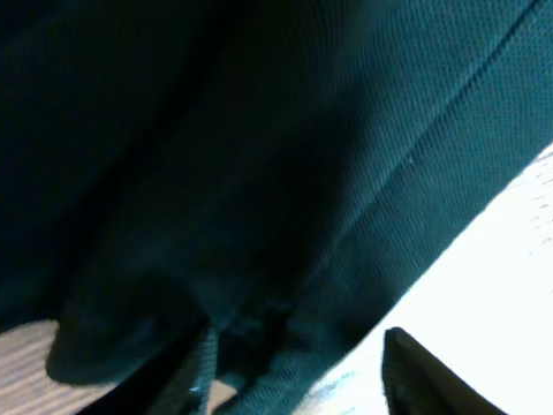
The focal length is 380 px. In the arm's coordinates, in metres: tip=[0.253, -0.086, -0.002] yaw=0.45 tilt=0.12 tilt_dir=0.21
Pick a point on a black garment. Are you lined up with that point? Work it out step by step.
Black garment: pixel (236, 157)
Going straight down, the gripper lands at: (296, 339)
Gap right in the image ≈ -0.012 m
Gap up in the image ≈ 0.048 m
Image right, in the arm's axes = (cos(yaw), sin(yaw)) = (cos(0.45), sin(0.45)) = (0.900, 0.435)
Image up, in the arm's axes = (-sin(yaw), cos(yaw)) = (-0.435, 0.900)
Move = gap right × image right + gap up × image up = -0.012 × (0.900, 0.435) + 0.048 × (-0.435, 0.900) = (-0.032, 0.038) m
Target = tip + move = (0.253, -0.086) + (-0.032, 0.038) = (0.221, -0.048) m
Distance to move = √((-0.032)² + 0.038²) = 0.050 m
Lined up (within 0.02 m)? 0.050 ≥ 0.02, so no
